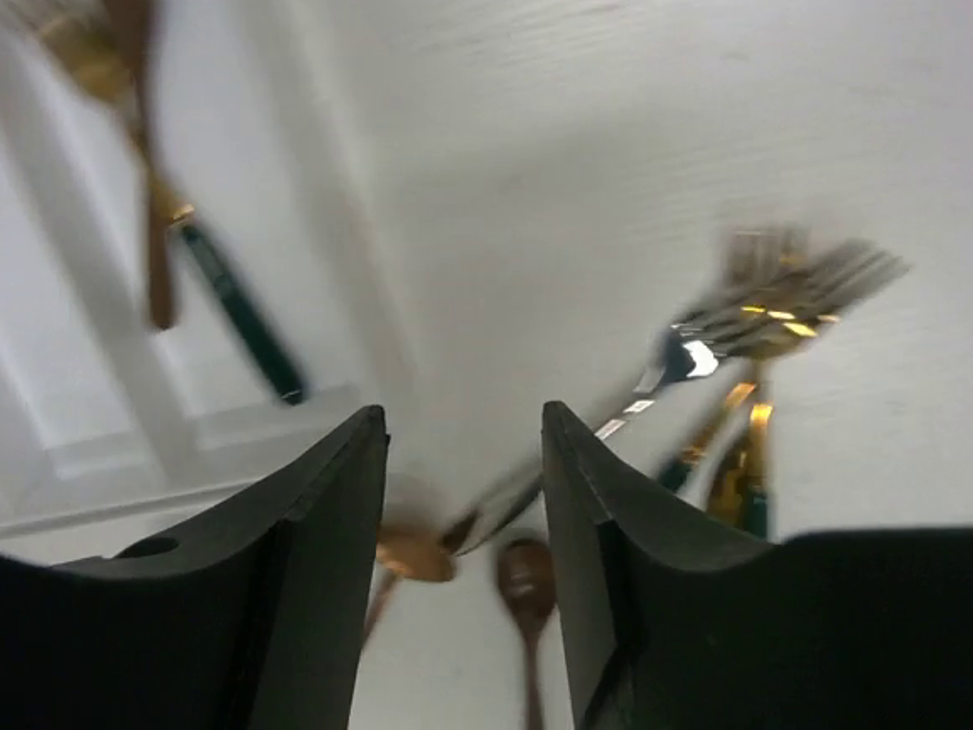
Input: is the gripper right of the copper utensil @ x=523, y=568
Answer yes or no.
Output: No.
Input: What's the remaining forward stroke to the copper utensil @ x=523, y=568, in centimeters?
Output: About 2.6 centimeters, forward only.
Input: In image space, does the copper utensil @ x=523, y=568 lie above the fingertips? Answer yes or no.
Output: No.
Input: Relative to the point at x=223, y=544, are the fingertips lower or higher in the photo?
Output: The fingertips are higher in the photo.
